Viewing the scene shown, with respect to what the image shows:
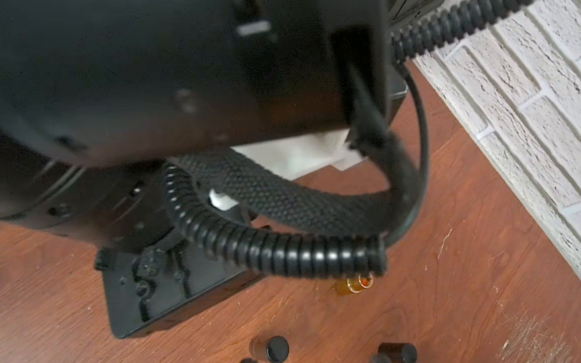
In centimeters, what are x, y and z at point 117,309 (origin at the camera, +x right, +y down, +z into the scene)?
(-6.7, 4.7, 14.1)

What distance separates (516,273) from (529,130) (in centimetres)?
20.8

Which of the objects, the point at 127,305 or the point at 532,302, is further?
the point at 532,302

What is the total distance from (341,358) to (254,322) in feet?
0.341

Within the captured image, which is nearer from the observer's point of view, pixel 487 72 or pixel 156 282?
pixel 156 282

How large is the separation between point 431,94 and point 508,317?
0.339 metres

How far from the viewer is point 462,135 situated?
0.542 metres

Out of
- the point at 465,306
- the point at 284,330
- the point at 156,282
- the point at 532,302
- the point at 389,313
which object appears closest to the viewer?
the point at 156,282

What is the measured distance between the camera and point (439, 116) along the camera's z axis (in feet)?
1.778

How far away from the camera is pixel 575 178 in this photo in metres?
0.480

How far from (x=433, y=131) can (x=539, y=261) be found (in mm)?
250

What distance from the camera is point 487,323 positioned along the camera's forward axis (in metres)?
0.428

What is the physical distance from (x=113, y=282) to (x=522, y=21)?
561mm

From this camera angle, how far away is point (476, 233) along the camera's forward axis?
1.564 feet

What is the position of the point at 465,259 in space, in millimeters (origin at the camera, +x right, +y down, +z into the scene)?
(247, 102, 455)

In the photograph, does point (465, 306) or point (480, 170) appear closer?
point (465, 306)

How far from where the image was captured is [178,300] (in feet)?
0.432

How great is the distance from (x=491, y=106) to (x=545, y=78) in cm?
8.7

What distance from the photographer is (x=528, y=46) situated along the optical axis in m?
0.458

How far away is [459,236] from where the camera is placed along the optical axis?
466 millimetres

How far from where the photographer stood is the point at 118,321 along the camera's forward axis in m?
0.140

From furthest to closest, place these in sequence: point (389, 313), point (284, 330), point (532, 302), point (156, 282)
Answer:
1. point (532, 302)
2. point (389, 313)
3. point (284, 330)
4. point (156, 282)

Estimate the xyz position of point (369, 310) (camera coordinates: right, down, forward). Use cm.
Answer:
(9.4, 14.1, 39.1)
